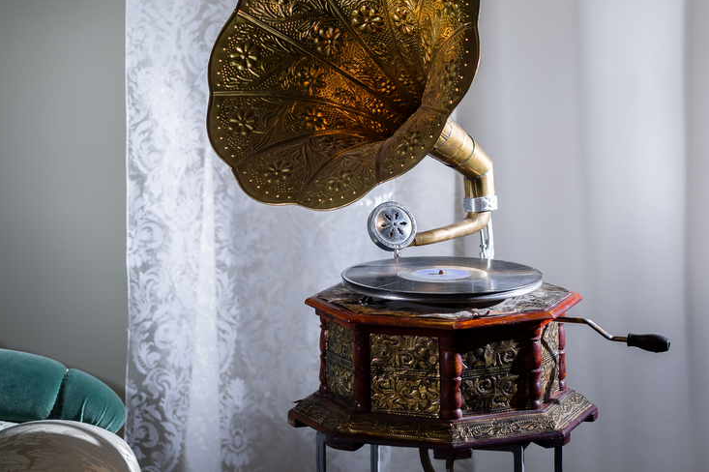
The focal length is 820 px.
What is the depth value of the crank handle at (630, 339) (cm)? 102.7 centimeters
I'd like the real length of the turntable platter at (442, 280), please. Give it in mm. 256 millimeters
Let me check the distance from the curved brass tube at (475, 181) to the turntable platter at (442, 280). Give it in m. 0.185 meters
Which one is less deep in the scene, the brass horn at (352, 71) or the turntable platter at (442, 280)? the turntable platter
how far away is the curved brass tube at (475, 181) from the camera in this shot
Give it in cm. 115.7 centimeters
